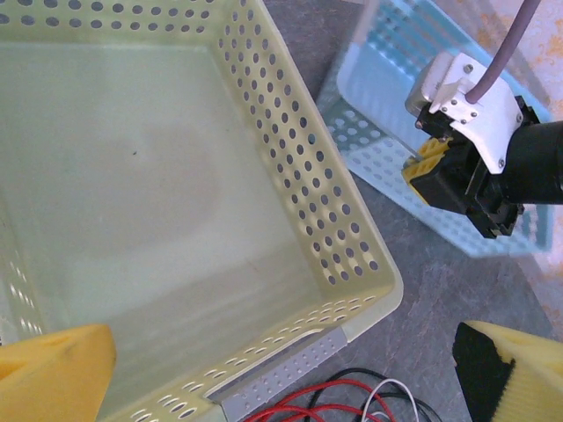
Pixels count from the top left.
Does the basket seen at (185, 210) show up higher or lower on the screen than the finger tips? Higher
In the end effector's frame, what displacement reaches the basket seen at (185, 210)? Left: 7.4 centimetres, down: 4.1 centimetres, forward: 16.6 centimetres
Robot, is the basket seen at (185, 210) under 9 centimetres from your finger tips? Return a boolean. False
